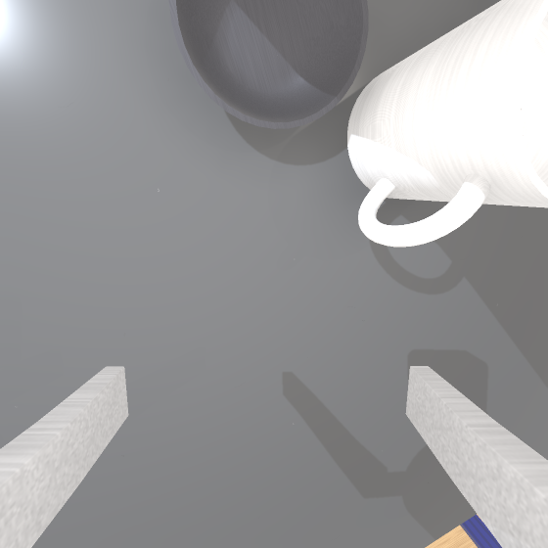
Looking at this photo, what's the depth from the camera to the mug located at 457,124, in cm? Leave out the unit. 11.8
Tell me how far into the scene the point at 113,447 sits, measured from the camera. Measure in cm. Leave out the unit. 21.8
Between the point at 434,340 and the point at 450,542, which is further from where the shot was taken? point at 450,542
